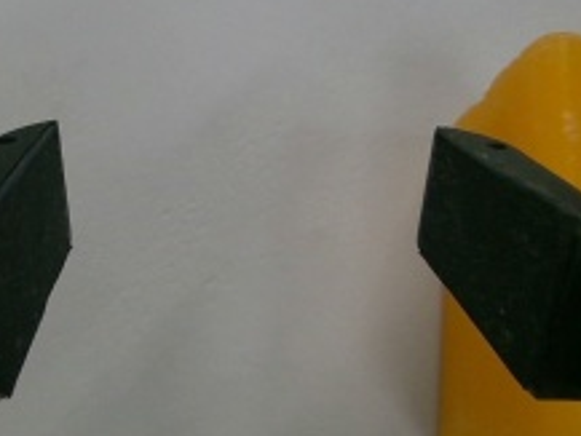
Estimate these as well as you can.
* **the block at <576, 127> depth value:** 14.3 centimeters
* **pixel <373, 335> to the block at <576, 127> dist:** 8.7 centimeters
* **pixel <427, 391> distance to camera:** 19.1 centimeters
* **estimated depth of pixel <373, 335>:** 19.3 centimeters
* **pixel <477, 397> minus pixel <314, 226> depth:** -3.4 centimeters
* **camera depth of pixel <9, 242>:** 7.9 centimeters
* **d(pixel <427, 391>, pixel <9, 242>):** 14.8 centimeters
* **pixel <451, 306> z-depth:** 19.0 centimeters
